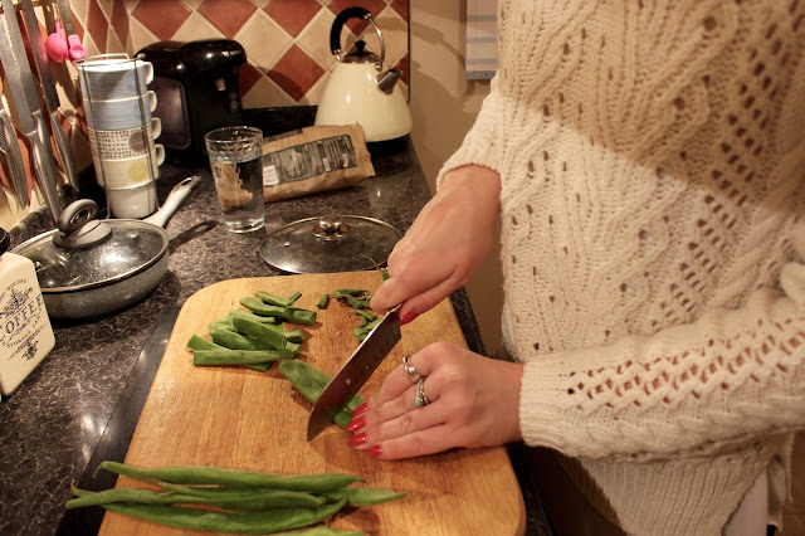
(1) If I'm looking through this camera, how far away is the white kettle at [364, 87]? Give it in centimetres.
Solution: 167.2 cm
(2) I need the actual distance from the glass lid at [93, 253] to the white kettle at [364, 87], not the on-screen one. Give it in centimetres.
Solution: 69.5 cm
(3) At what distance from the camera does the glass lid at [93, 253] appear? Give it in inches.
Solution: 45.1 in
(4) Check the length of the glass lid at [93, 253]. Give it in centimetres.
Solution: 19.7 cm
